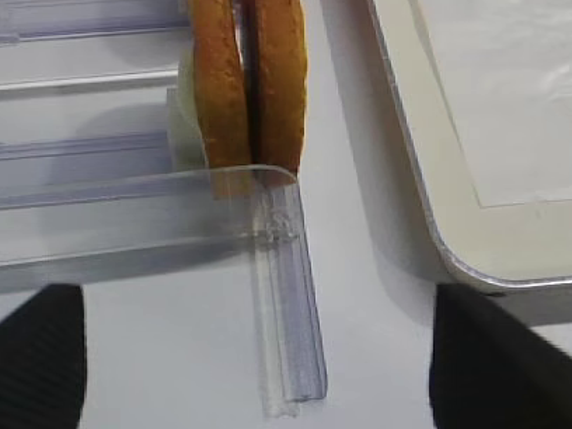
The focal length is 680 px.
the brown domed bun seen at (275,10) above/below tool axis (wrist cam) (m; use signs: + is down): -0.033
side offset the brown domed bun seen at (275,10) (m; use signs: + is right): +0.008
the brown domed bun seen at (275,10) distance along gripper axis (m): 0.164
